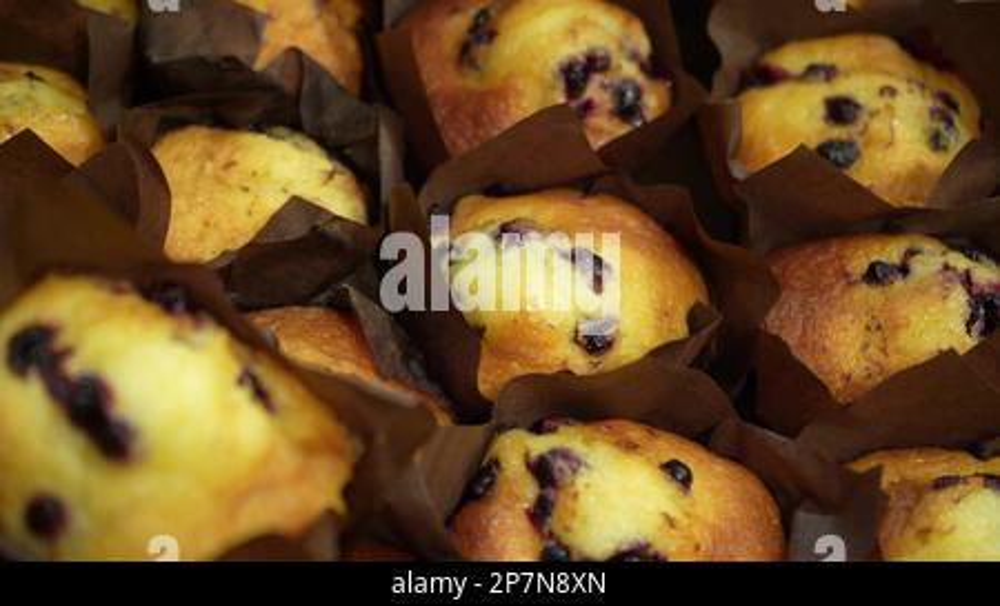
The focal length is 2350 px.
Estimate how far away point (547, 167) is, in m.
0.643
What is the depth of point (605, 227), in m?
0.629
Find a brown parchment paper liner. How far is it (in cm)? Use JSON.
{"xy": [581, 169], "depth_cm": 64.6}
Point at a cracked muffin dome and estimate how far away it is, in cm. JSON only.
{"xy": [612, 500], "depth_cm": 56.1}
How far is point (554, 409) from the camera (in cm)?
59.3
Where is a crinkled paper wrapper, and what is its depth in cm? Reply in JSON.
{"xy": [296, 225], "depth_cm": 62.4}
